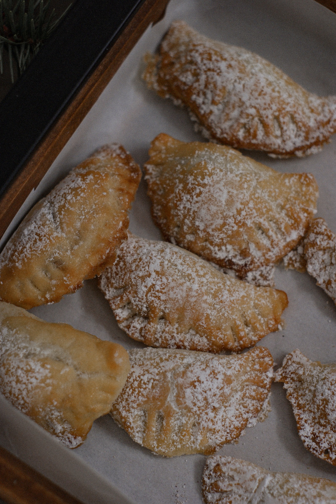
**Question:** Sanity check: how long is the hand pie near (185, 299) really? Give it in centimetres. A rough figure will do.
**Answer:** 11 centimeters.

**Question:** camera to the hand pie near (185, 299) distance pls
Give it in centimetres. A rough figure will do.
**Answer:** 37 centimeters.

